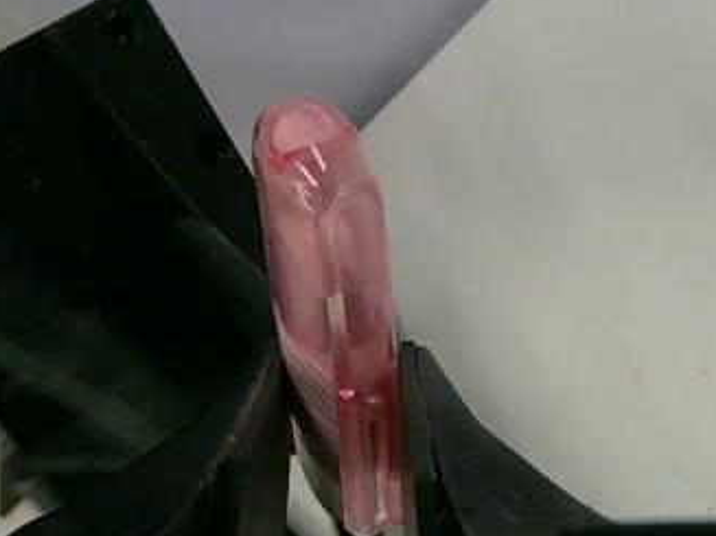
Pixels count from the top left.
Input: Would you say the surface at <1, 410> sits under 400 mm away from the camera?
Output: Yes
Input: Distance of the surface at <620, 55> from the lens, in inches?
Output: 22.5 in
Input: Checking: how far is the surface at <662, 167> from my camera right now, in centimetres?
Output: 51.5 cm
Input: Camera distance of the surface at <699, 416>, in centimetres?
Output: 44.2 cm
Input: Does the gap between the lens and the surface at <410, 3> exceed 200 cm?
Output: No
